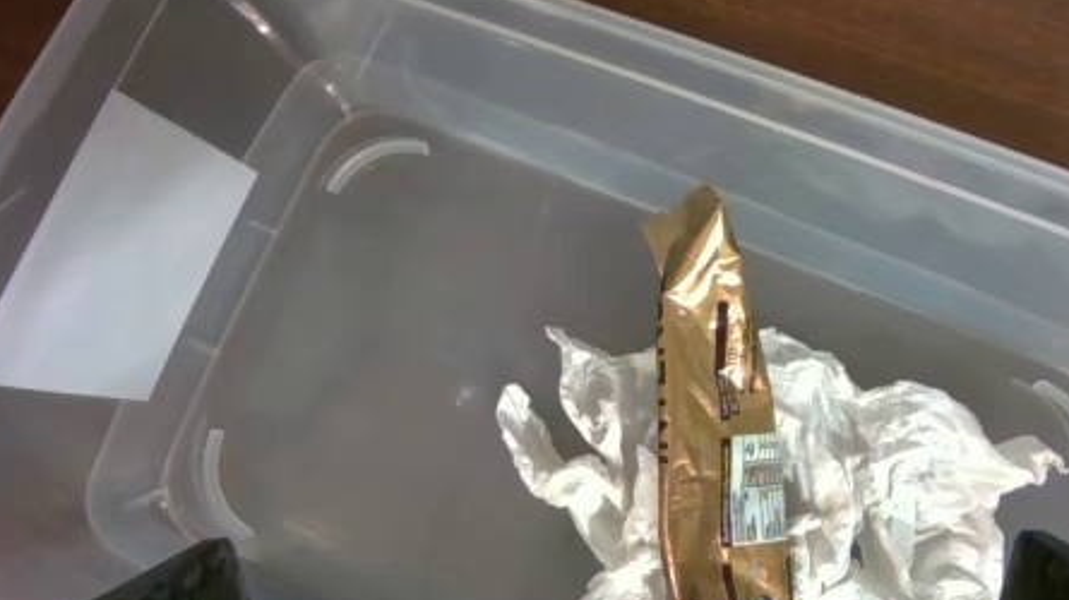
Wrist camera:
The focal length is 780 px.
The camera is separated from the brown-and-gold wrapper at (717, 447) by 211 millimetres.
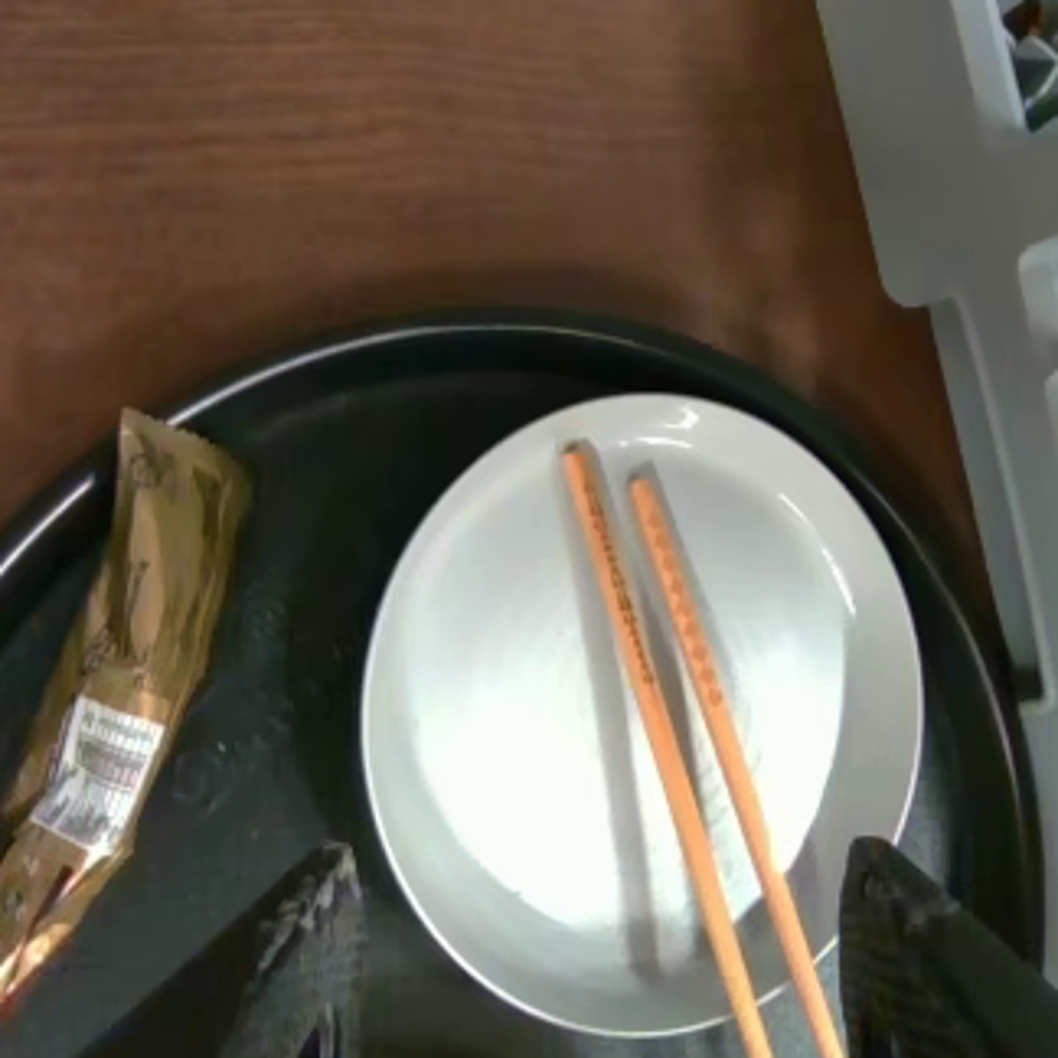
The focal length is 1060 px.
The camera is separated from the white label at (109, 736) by 239 millimetres.
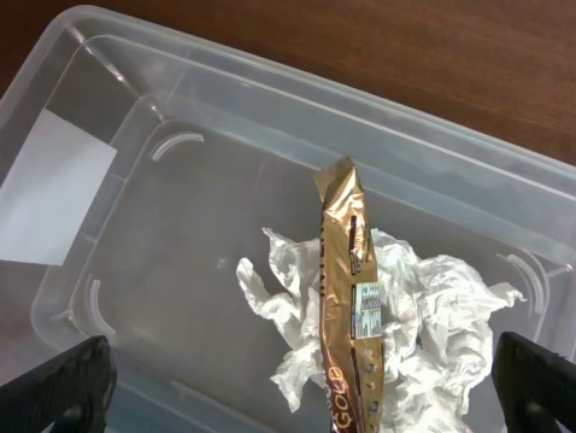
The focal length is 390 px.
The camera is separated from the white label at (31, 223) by 215 millimetres.
